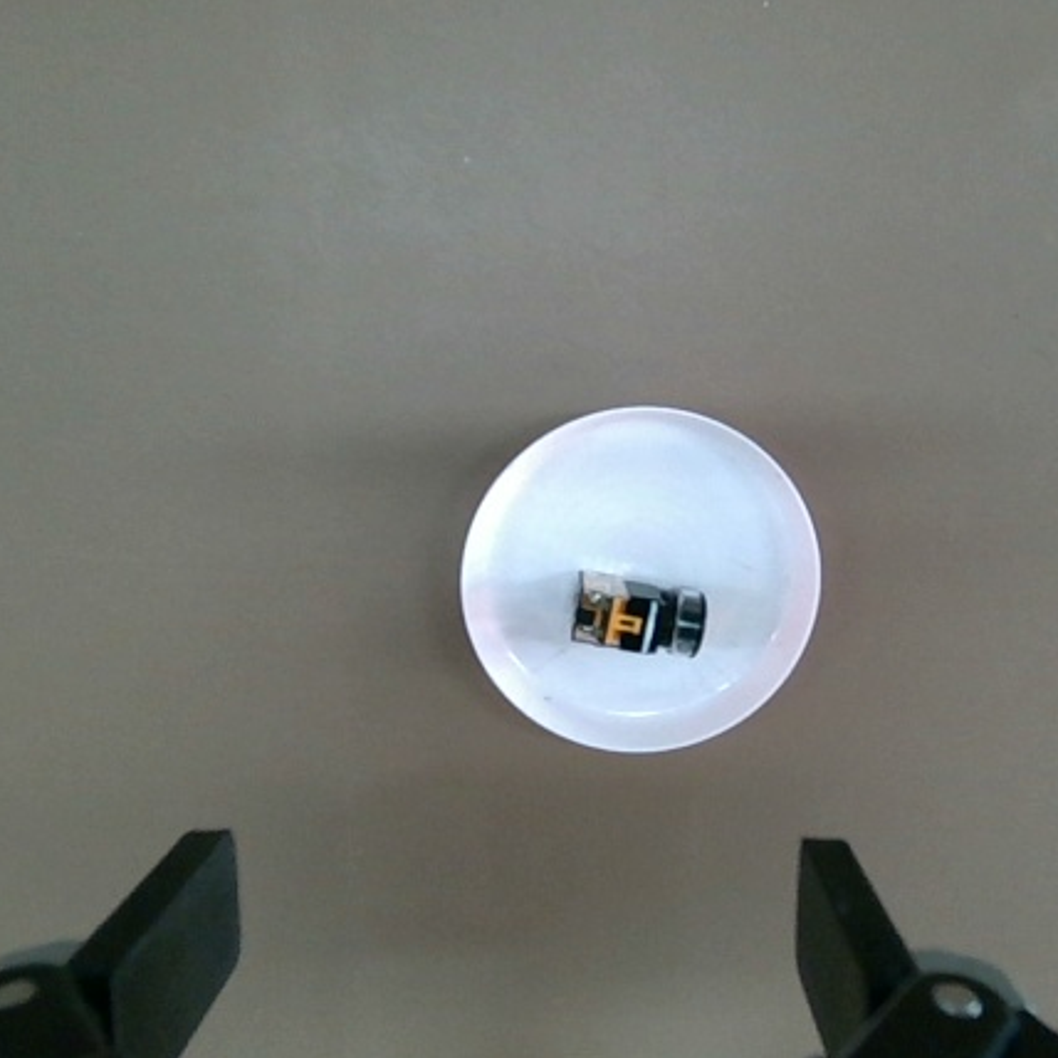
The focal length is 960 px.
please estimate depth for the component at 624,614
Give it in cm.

Roughly 47.9 cm

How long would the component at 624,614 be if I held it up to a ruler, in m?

Roughly 0.066 m

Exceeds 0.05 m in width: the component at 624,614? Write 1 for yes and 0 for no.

0

